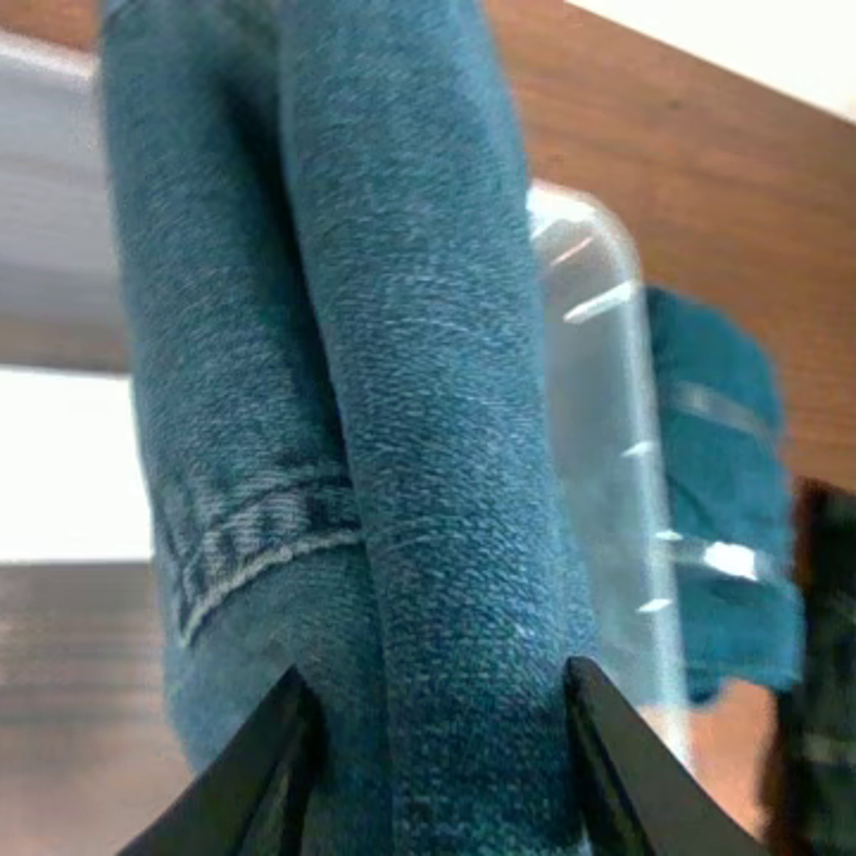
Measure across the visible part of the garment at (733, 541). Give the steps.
True size ≈ 17.7 cm
Edge pixels: (709, 306), (747, 678)
Apparent size = sqrt((747 - 709)^2 + (678 - 306)^2) = 374 px
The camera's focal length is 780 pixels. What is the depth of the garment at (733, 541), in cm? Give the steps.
Depth = focal length * true size / apparent size = 780 * 17.7 / 374 = 36.9 cm
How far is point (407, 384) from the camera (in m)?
0.090
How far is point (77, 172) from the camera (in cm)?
31.9
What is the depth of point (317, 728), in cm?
8.2
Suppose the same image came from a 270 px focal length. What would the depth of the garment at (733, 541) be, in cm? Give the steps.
Depth = focal length * true size / apparent size = 270 * 17.7 / 374 = 12.8 cm
